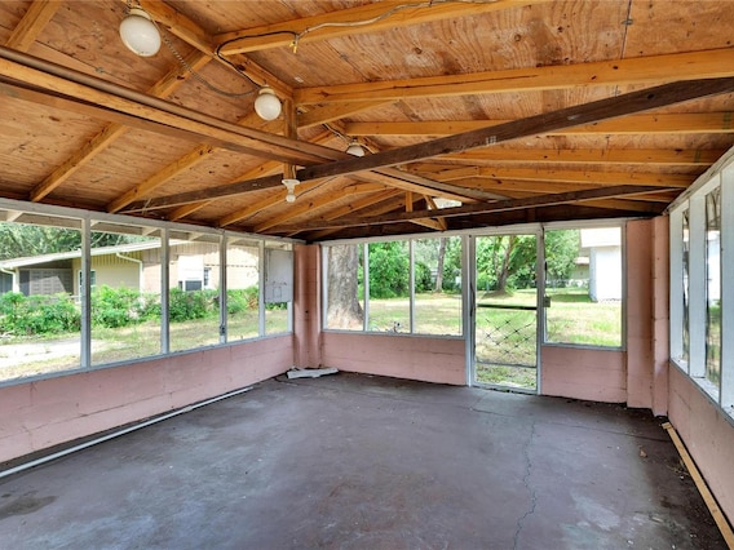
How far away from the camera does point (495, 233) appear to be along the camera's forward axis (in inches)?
213

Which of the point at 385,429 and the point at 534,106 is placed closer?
the point at 534,106

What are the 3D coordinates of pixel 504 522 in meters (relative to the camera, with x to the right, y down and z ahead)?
(0.90, 1.62, 2.48)

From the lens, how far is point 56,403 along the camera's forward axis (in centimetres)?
373

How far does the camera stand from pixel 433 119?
9.04 ft

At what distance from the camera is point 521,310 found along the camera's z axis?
5285 mm

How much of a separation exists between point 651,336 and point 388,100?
4.30 m

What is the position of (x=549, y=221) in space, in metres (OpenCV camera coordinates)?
(2.47, -0.72, 5.10)

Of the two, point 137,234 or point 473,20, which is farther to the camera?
point 137,234

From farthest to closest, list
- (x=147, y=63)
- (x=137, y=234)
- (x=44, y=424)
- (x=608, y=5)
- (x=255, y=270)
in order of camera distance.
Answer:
1. (x=255, y=270)
2. (x=137, y=234)
3. (x=44, y=424)
4. (x=147, y=63)
5. (x=608, y=5)

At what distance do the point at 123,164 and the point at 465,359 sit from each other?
4.80m

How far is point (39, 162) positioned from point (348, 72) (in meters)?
2.77

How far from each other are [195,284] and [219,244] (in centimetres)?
69

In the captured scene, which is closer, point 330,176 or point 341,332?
point 330,176

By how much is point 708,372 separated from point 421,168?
312cm

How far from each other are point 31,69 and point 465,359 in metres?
5.35

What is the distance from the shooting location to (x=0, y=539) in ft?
7.83

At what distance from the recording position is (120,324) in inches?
173

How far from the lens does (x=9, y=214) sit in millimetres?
3572

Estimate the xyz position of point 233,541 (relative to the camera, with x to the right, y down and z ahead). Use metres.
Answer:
(-0.82, 1.64, 2.33)

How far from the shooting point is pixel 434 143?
2384mm

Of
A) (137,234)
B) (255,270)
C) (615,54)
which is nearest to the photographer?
(615,54)

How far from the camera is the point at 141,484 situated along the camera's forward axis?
2.98m
